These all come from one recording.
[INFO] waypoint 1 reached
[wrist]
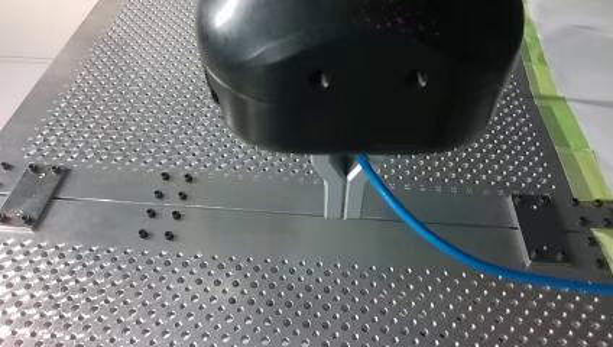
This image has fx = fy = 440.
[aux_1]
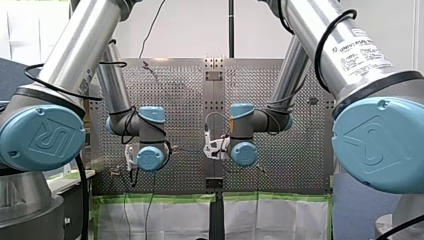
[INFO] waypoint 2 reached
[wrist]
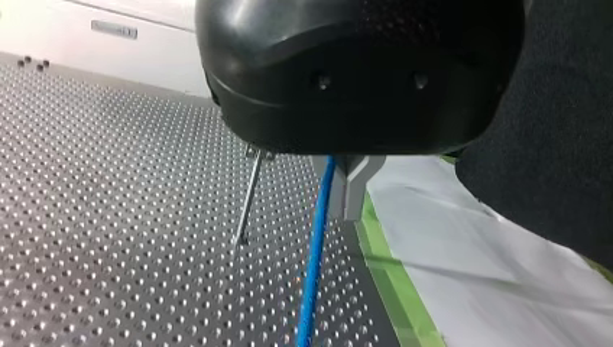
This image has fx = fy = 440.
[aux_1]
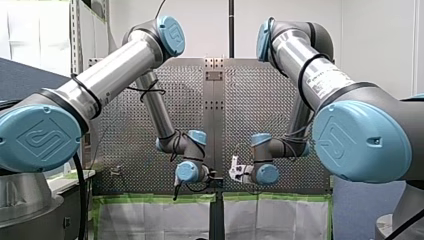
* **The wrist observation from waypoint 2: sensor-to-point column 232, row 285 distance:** 42.5 centimetres.
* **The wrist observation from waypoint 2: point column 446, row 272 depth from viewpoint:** 56.3 centimetres.
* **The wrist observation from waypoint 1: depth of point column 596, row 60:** 78.5 centimetres.
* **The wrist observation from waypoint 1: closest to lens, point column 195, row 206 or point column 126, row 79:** Point column 195, row 206.
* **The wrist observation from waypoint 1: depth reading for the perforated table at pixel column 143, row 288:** 47.3 centimetres.
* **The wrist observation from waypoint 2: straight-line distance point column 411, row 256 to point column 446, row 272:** 4.7 centimetres.
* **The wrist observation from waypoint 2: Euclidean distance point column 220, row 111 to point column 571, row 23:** 63.3 centimetres.
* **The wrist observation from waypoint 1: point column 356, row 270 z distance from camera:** 49.2 centimetres.
